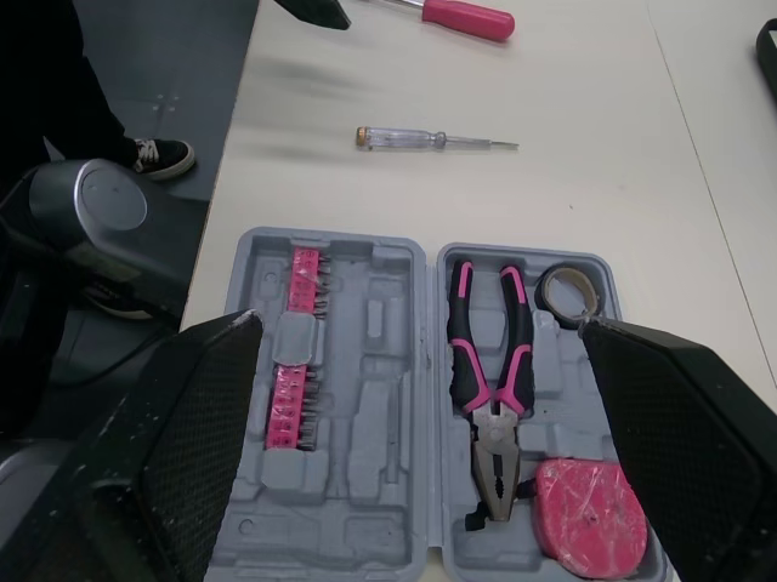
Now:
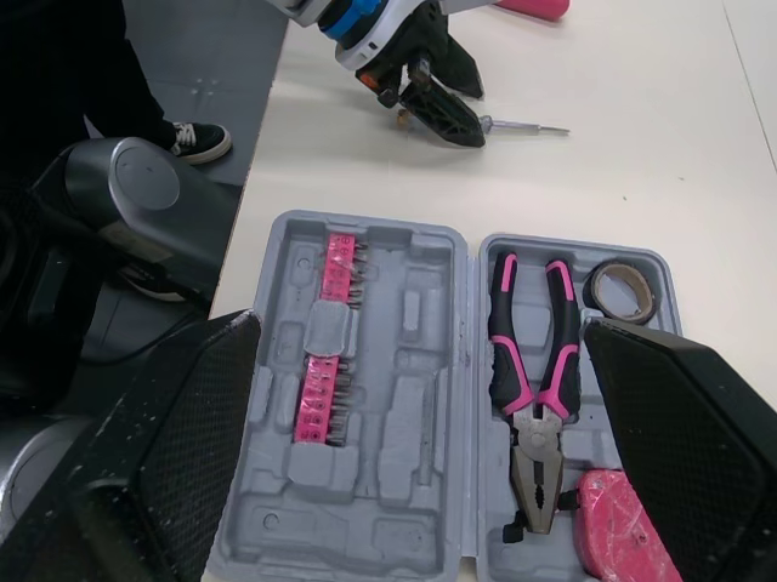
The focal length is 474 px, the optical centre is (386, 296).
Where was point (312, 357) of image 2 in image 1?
[281, 366]
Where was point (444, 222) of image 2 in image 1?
[403, 234]
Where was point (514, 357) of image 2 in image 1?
[472, 358]
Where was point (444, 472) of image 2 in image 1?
[410, 469]
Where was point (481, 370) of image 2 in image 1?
[441, 372]
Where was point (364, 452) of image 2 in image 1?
[334, 455]
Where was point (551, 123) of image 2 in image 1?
[501, 138]
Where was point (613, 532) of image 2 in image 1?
[567, 516]
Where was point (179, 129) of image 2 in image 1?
[140, 145]
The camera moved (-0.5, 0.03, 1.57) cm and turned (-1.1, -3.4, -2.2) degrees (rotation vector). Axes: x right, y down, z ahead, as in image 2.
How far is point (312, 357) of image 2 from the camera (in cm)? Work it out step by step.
In image 1: (281, 366)
Lens distortion: small
With the camera's turn undone = (281, 366) rotated by (1.1, 3.4, 2.2) degrees = (308, 352)
Parallax in y = 352 − 357 = -5 px, too small to triangulate
Estimated depth ≈ 25.0 cm
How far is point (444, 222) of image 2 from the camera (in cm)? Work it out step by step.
In image 1: (403, 234)
Lens distortion: small
With the camera's turn undone = (403, 234) rotated by (1.1, 3.4, 2.2) degrees = (434, 226)
Parallax in x = 434 − 444 = -10 px
Pixels from centre = 434 − 386 = 48 px
Depth = (focal length × move right − pixels from centre × move ahead) / parallax = (474 × (-0.5) − 48 × 1.57) / (-10) = (-237 − 75.36) / (-10) = -312.36 / (-10) = 31.2 cm
